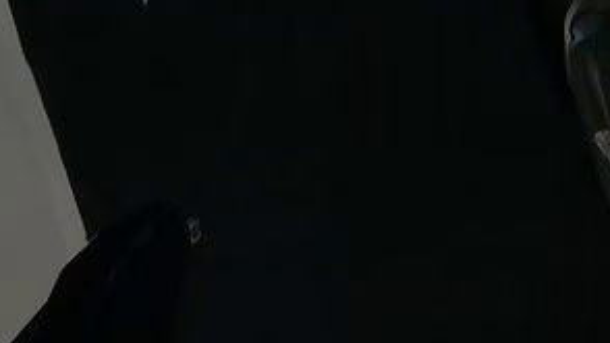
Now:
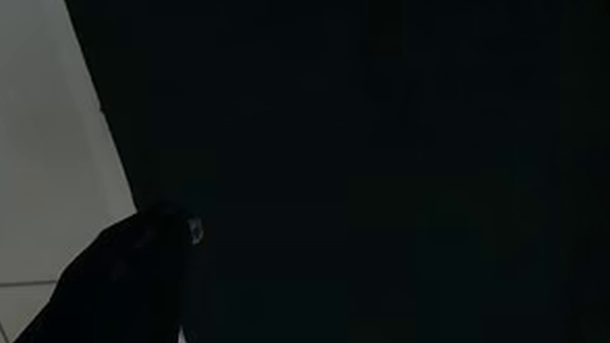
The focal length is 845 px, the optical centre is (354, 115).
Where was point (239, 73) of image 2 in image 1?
[221, 204]
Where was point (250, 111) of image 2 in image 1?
[231, 240]
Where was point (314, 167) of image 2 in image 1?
[294, 295]
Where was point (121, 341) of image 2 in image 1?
on the gripper
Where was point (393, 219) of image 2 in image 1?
out of view
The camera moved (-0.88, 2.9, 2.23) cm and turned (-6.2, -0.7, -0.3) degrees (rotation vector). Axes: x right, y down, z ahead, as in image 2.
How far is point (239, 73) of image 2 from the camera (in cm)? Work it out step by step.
Same point in image 1: (221, 204)
Lens distortion: small
Without the rotation = (221, 204) rotated by (6.2, 0.7, 0.3) degrees = (232, 111)
Shift in y = 111 − 73 = 38 px
Pixels from centre = 111 − 115 = -4 px
Depth = (focal length × move down − pixels from centre × move ahead) ÷ shift = (845 × 2.9 − (-4) × 2.23) ÷ 38 = (2450.5 − (-8.92)) ÷ 38 = 2459.42 ÷ 38 = 64.7 cm
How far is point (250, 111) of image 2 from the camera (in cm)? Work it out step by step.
Same point in image 1: (231, 240)
Lens distortion: small
Without the rotation = (231, 240) rotated by (6.2, 0.7, 0.3) degrees = (242, 147)
Shift in y = 147 − 111 = 36 px
Pixels from centre = 147 − 115 = 32 px
Depth = (focal length × move down − pixels from centre × move ahead) ÷ shift = (845 × 2.9 − 32 × 2.23) ÷ 36 = (2450.5 − 71.36) ÷ 36 = 2379.14 ÷ 36 = 66.1 cm
